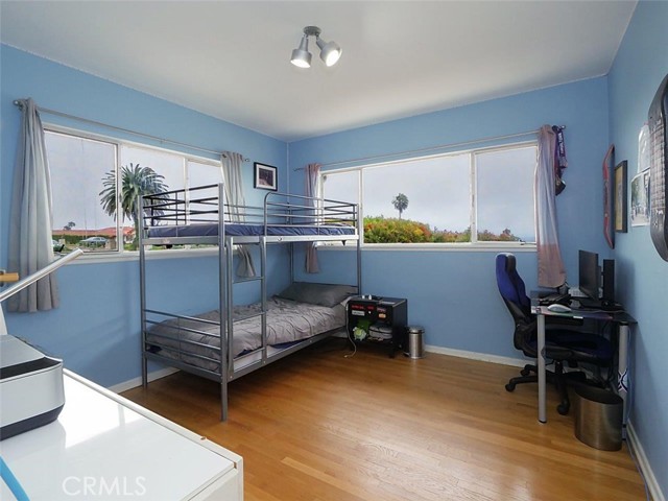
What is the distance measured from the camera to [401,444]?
2.09 m

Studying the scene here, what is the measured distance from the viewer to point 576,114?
298 cm

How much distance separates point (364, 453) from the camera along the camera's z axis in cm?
200

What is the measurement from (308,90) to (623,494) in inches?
137

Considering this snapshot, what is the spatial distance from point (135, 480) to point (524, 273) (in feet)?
11.3

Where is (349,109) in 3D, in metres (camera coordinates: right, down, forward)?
(0.16, -1.51, 3.56)

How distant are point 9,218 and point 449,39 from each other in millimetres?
3270

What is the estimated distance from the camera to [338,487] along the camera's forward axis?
5.66ft

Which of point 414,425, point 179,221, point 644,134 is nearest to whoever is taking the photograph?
point 644,134

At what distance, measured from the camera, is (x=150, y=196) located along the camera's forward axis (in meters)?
2.83

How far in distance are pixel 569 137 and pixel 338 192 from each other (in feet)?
8.39

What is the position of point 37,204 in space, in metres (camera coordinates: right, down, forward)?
(-2.08, -0.33, 2.34)

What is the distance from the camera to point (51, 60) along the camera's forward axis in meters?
2.48

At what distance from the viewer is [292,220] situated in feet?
15.0

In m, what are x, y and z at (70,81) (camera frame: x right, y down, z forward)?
(-2.04, -1.30, 2.58)

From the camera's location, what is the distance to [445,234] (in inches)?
146

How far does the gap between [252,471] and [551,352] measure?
213 centimetres

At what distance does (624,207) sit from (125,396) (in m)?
4.07

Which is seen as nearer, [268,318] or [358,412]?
[358,412]

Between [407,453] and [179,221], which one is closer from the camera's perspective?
[407,453]

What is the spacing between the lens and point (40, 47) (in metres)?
2.34

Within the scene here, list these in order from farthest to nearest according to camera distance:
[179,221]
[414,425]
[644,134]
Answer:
[179,221] > [414,425] > [644,134]

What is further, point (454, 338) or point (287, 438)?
point (454, 338)
